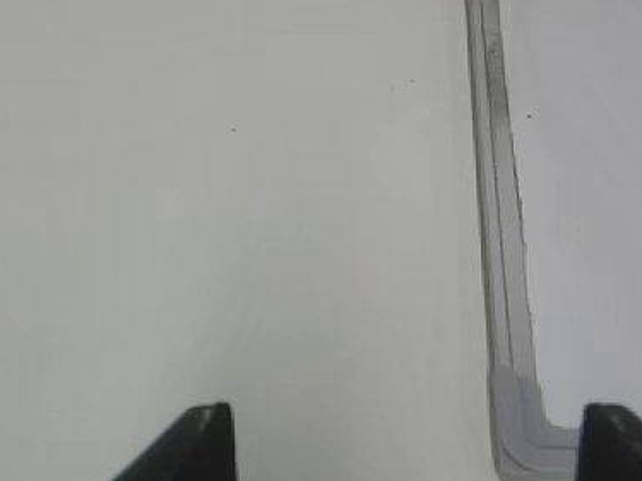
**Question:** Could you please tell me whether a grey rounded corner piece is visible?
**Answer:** Yes

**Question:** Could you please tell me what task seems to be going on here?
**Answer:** Unclear; perhaps approaching a framed white board

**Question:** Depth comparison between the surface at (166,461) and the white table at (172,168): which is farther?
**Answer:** white table at (172,168)

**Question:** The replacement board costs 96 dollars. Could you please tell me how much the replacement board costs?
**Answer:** 96 dollars

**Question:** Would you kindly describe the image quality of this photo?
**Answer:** Soft, slightly blurry and low-contrast

